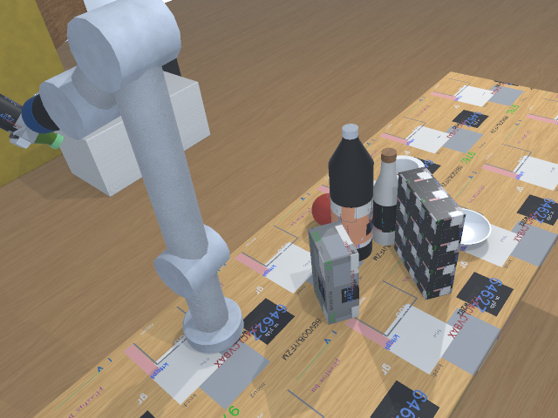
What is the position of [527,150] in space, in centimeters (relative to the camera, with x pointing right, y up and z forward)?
(66.9, 15.9, 128.0)

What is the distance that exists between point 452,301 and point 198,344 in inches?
19.53

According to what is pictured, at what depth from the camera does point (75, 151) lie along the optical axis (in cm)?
259.6

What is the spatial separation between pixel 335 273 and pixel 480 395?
1.023m

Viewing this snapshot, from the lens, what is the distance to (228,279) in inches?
40.99

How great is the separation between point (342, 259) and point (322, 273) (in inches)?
2.21

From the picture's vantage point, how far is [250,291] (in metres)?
1.007

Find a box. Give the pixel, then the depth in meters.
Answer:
(427, 232), 0.850 meters

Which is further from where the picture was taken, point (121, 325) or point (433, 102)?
point (121, 325)

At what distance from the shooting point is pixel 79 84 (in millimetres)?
618

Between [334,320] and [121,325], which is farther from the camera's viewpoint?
[121,325]

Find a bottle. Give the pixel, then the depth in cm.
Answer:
(352, 189), 91.0 cm

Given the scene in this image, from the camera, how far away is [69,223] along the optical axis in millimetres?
2485

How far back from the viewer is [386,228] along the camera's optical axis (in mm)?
1033

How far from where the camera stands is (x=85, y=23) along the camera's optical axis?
51.4cm

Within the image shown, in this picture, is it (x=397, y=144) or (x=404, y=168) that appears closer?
(x=404, y=168)

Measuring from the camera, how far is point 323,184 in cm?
126.6

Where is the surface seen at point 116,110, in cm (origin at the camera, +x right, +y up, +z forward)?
(-23.3, 14.2, 67.8)

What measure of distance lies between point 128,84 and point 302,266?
0.604 metres
